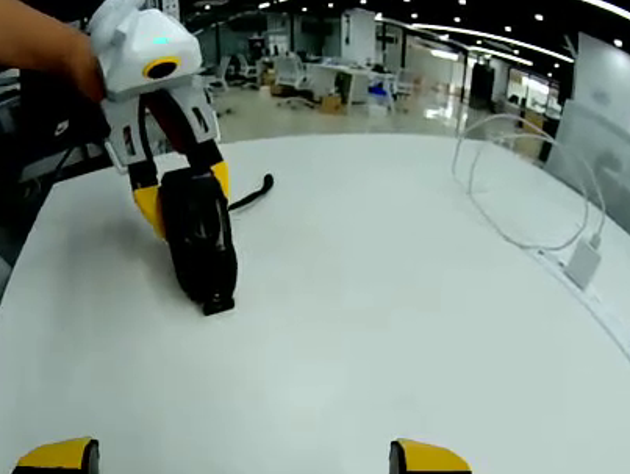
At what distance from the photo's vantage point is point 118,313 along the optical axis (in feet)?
0.689

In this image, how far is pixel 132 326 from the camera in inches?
7.96

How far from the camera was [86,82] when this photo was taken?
21.4 centimetres

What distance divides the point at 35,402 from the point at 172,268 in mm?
159

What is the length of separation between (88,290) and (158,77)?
18.4cm

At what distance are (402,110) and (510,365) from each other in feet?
15.658

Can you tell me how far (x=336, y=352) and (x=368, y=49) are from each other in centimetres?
591.2

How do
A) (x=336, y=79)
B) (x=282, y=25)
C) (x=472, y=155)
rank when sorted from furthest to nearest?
(x=282, y=25)
(x=336, y=79)
(x=472, y=155)

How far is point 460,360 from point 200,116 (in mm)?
281

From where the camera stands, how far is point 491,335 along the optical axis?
23.1cm

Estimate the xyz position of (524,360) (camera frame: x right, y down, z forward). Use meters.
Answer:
(0.172, 0.087, 0.211)

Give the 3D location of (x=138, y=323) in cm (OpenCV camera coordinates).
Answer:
(-12.5, 6.0, 20.6)

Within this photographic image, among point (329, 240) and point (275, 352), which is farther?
point (329, 240)

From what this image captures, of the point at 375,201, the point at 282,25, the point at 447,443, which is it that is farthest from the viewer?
the point at 282,25

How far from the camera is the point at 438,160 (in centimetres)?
58.3

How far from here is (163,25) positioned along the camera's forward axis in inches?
7.44

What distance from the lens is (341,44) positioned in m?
5.062

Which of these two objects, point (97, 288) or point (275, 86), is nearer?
point (97, 288)

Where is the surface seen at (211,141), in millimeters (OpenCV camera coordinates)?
(-86, -85, 270)

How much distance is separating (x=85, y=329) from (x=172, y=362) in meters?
0.080

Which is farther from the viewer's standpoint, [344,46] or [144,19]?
[344,46]

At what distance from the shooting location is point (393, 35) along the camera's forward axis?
15.829 feet

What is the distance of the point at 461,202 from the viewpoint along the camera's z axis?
1.424 ft
